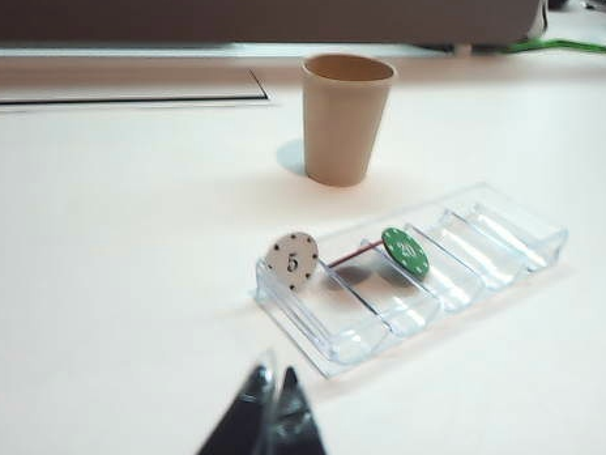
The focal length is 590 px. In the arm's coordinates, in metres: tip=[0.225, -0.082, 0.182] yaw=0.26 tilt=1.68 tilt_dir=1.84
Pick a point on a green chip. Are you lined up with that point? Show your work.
Green chip: at (406, 251)
Spot straight below the gripper: below the image
Gap right in the image ≈ 0.063 m
Gap up in the image ≈ 0.253 m
Image right, in the arm's axes = (cos(yaw), sin(yaw)) = (cos(0.26), sin(0.26)) = (0.966, 0.257)
Image up, in the arm's axes = (-sin(yaw), cos(yaw)) = (-0.257, 0.966)
Move = gap right × image right + gap up × image up = 0.063 × (0.966, 0.257) + 0.253 × (-0.257, 0.966) = (-0.004, 0.261) m
New position = tip + move = (0.225, -0.082) + (-0.004, 0.261) = (0.221, 0.179) m
Length of the move = √((-0.004)² + 0.261²) = 0.261 m
Lined up (within 0.02 m)? 0.261 ≥ 0.02, so no
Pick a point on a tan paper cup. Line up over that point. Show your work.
Tan paper cup: at (345, 118)
Spot straight below the gripper: below the image
Gap right in the image ≈ 0.022 m
Gap up in the image ≈ 0.346 m
Image right, in the arm's axes = (cos(yaw), sin(yaw)) = (cos(0.26), sin(0.26)) = (0.966, 0.257)
Image up, in the arm's axes = (-sin(yaw), cos(yaw)) = (-0.257, 0.966)
Move = gap right × image right + gap up × image up = 0.022 × (0.966, 0.257) + 0.346 × (-0.257, 0.966) = (-0.068, 0.340) m
New position = tip + move = (0.225, -0.082) + (-0.068, 0.340) = (0.157, 0.258) m
Length of the move = √((-0.068)² + 0.340²) = 0.347 m
Lined up already (within 0.02 m)? 0.347 ≥ 0.02, so no
